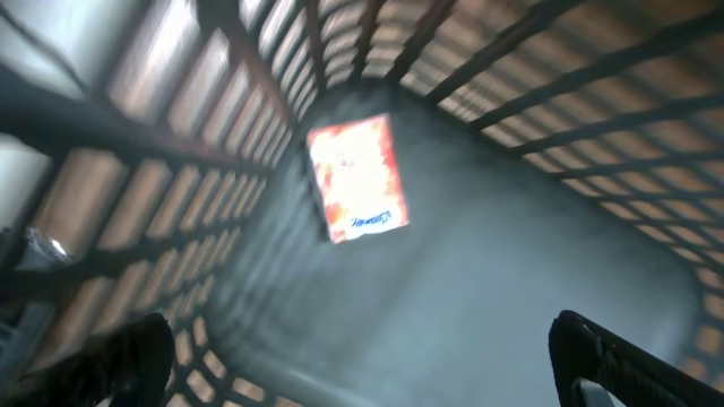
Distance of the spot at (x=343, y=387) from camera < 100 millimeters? no
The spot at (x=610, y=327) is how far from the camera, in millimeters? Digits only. 292
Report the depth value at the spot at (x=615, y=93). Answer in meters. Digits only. 0.147
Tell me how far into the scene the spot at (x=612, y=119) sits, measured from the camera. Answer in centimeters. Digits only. 16.5
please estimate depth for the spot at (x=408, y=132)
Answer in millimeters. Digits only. 261
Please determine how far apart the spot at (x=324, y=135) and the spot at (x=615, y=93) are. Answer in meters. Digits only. 0.152
